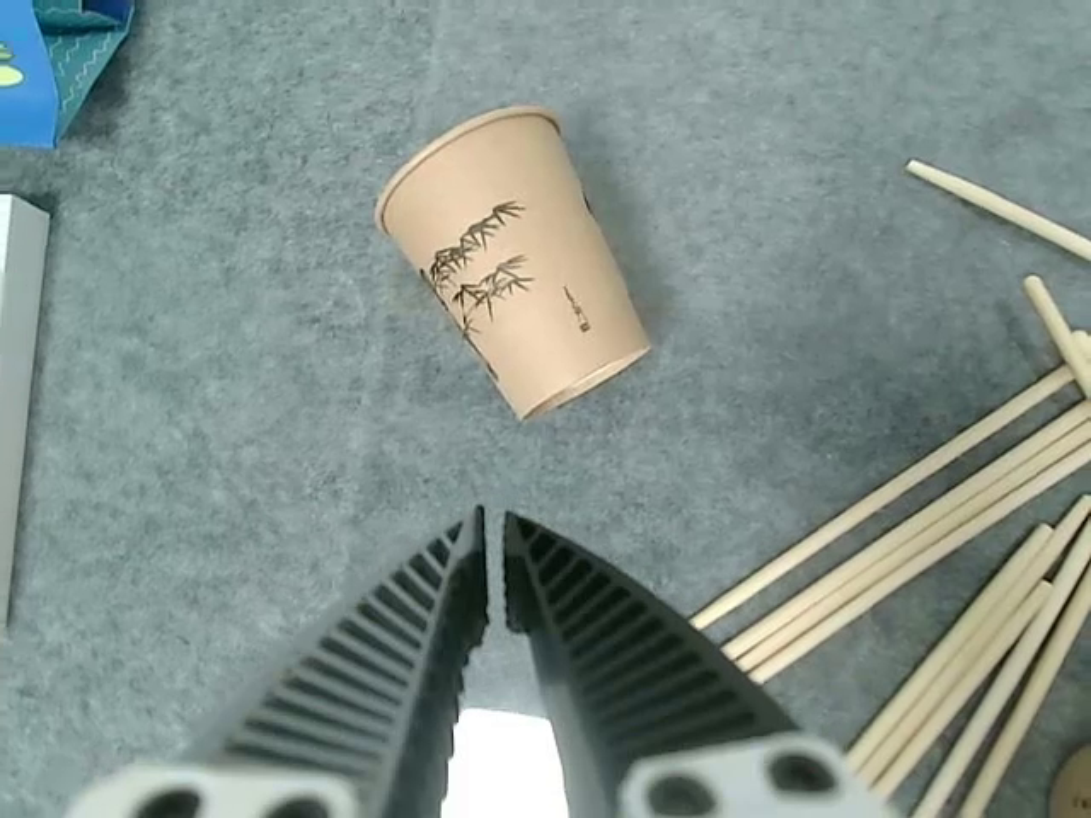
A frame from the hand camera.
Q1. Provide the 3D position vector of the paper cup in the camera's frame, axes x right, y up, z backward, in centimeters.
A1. [-1.0, 4.9, -24.4]

